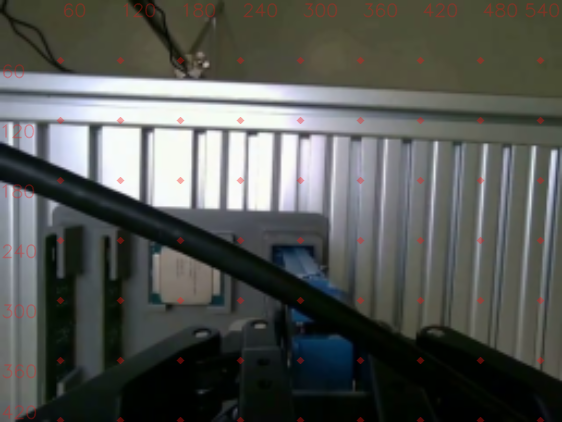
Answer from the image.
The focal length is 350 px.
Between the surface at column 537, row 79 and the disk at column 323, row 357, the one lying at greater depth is the surface at column 537, row 79.
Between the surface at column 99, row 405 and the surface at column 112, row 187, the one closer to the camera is the surface at column 99, row 405.
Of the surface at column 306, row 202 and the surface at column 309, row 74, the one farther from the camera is the surface at column 309, row 74.
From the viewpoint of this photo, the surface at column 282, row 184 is 26.7 centimetres away.
